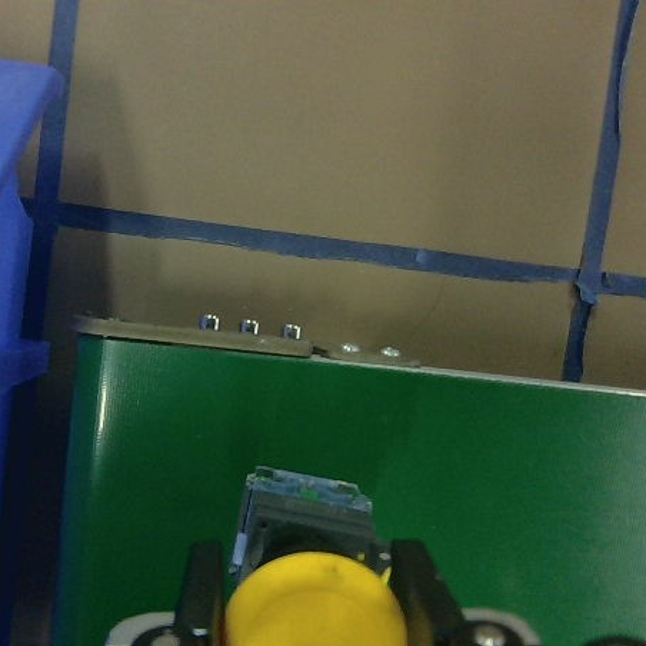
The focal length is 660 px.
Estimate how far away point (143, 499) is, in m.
0.222
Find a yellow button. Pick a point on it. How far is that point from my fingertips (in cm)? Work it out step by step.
Where the fingertips would meet: pixel (305, 583), depth: about 16.0 cm
Yellow button: pixel (312, 620), depth: about 13.7 cm
Ahead = object depth - fingertip depth = 13.7 - 16.0 = -2.3 cm
Right of the fingertips: about 0.0 cm
Down from the fingertips: about 0.0 cm
Total distance = sqrt(ahead^2 + right^2 + down^2) = sqrt((-2.3)^2 + 0.0^2 + 0.0^2) = 2.3 cm
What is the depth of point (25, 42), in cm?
28.1
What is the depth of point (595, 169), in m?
0.301
